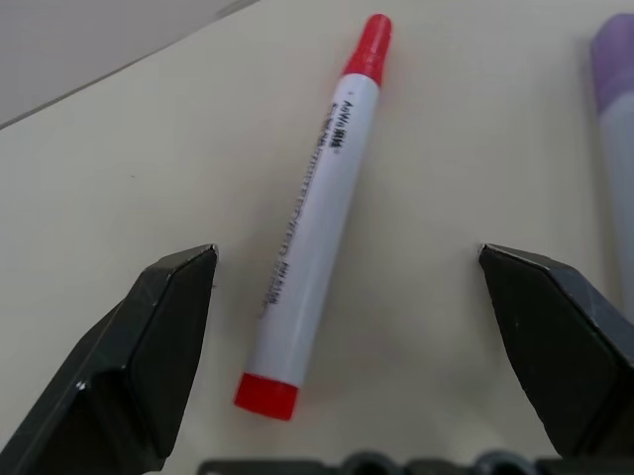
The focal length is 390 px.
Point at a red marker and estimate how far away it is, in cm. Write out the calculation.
Location: (323, 213)
Opposite edges: (296, 207), (345, 222)
Span in the image = sqrt((345 - 296)**2 + (222 - 207)**2) = 51 px
True span ~ 1.3 cm
Distance from the camera = focal length * true span / span in the image = 390 * 1.3 / 51 = 9.9 cm
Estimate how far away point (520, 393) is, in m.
0.09
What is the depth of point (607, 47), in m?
0.12
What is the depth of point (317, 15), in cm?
13.9
